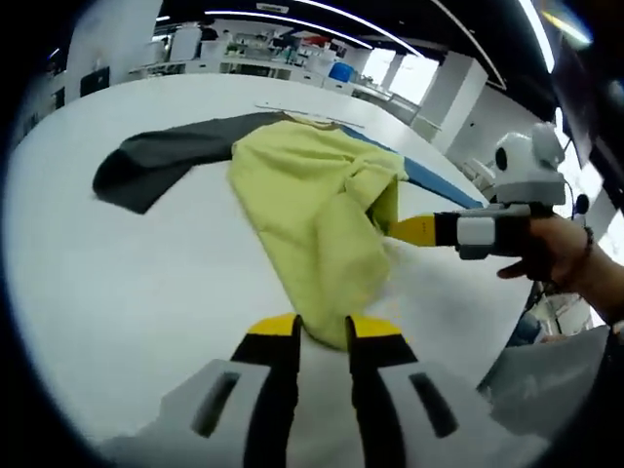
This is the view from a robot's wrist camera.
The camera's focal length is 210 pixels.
**Distance of the point at 470,135 from camera < 160 centimeters?**
nope

**The point at 454,160 and the point at 381,301: which is further from the camera?**
the point at 454,160

**Along the viewing direction, how far away is the point at 397,253?**
20.1 centimeters

**I need to know: is the point at 269,247 over 10 centimeters from the camera?**
yep

